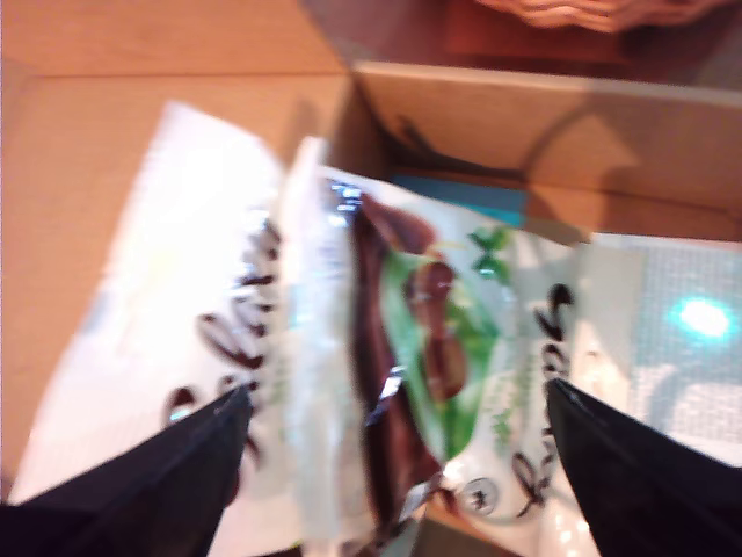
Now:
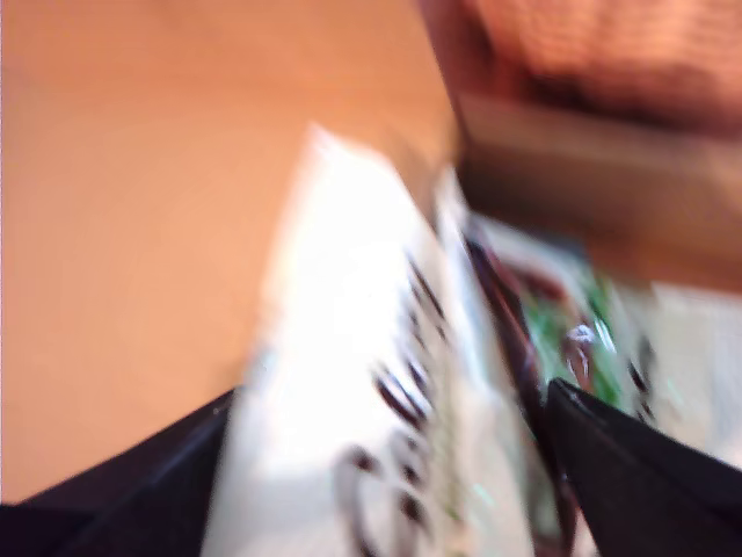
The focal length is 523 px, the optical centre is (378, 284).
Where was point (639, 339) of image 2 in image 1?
[553, 288]
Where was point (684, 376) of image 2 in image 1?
[610, 324]
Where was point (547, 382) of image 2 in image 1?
[390, 328]
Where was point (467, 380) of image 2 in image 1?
[301, 326]
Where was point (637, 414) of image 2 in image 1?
[541, 362]
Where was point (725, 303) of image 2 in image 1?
[669, 248]
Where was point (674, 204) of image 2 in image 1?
[589, 147]
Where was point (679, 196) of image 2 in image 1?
[589, 138]
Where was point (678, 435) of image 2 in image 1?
[594, 383]
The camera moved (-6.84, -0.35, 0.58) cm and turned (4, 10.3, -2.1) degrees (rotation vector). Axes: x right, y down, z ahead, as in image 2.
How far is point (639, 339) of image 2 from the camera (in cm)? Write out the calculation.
In image 1: (553, 288)
Lens distortion: small
Without the rotation = (553, 288) rotated by (-4, -10.3, 2.1) degrees = (453, 328)
Parallax in x = 453 - 639 = -186 px
Pixels from centre = 453 - 378 = 75 px
Depth = (focal length * move right - pixels from centre * move ahead) / parallax = (523 * (-6.84) - 75 * 0.58) / (-186) = (-3577.32 - 43.5) / (-186) = -3620.82 / (-186) = 19.5 cm
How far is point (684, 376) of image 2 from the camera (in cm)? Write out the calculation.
In image 1: (610, 324)
Lens distortion: small
Without the rotation = (610, 324) rotated by (-4, -10.3, 2.1) degrees = (504, 364)
Parallax in x = 504 - 684 = -180 px
Pixels from centre = 504 - 378 = 126 px
Depth = (focal length * move right - pixels from centre * move ahead) / parallax = (523 * (-6.84) - 126 * 0.58) / (-180) = (-3577.32 - 73.08) / (-180) = -3650.4 / (-180) = 20.3 cm
